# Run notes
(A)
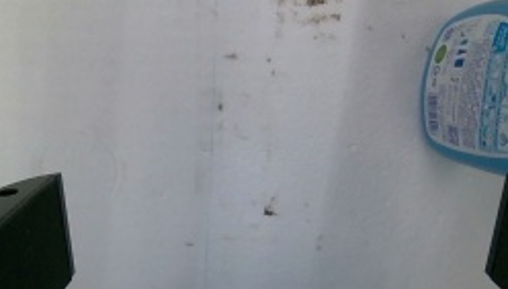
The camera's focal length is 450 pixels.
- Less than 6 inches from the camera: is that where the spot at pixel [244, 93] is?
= No.
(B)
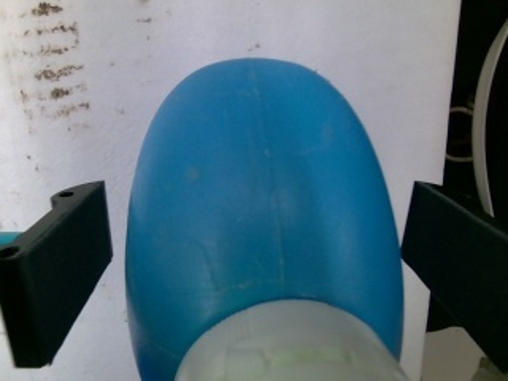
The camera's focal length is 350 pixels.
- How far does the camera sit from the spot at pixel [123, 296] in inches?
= 9.2
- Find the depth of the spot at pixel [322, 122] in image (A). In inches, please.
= 11.4
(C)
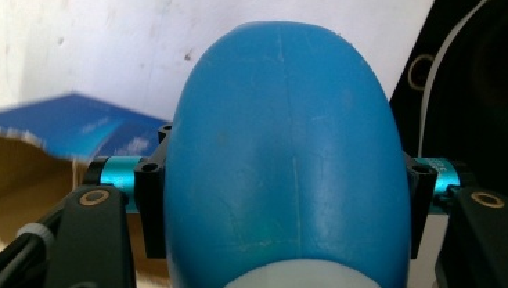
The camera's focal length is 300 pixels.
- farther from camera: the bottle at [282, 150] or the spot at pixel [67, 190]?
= spot at pixel [67, 190]
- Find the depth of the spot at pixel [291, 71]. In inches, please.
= 3.0
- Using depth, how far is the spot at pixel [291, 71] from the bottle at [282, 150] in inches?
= 0.8
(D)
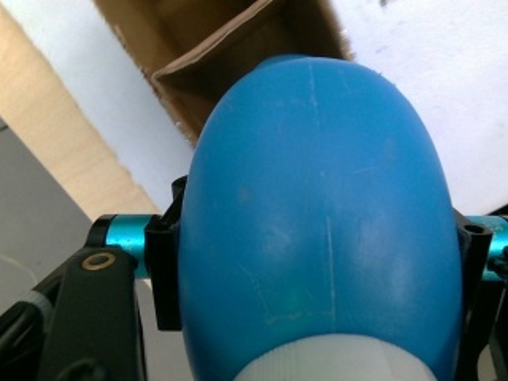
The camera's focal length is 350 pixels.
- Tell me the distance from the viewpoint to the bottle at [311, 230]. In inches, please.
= 2.5
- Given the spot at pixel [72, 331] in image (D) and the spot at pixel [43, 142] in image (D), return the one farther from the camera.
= spot at pixel [43, 142] in image (D)
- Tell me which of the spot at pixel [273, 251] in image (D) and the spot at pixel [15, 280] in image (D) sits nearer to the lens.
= spot at pixel [273, 251] in image (D)
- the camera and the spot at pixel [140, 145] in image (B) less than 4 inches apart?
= No.
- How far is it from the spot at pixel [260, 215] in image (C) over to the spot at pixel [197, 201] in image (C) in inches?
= 0.6
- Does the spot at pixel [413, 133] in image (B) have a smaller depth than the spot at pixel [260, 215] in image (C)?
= No.
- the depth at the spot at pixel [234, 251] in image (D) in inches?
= 2.6
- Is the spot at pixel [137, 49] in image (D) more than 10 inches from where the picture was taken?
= No.
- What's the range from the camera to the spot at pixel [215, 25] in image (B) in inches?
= 7.7
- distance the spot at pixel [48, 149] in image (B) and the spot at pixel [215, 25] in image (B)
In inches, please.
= 4.9
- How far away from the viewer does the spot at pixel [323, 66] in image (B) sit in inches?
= 8.3
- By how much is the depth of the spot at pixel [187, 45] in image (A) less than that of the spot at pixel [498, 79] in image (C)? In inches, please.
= 4.3
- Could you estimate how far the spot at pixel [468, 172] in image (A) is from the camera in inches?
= 11.8
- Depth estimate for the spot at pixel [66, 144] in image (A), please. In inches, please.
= 11.2
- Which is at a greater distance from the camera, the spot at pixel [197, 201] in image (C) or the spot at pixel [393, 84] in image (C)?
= spot at pixel [393, 84] in image (C)
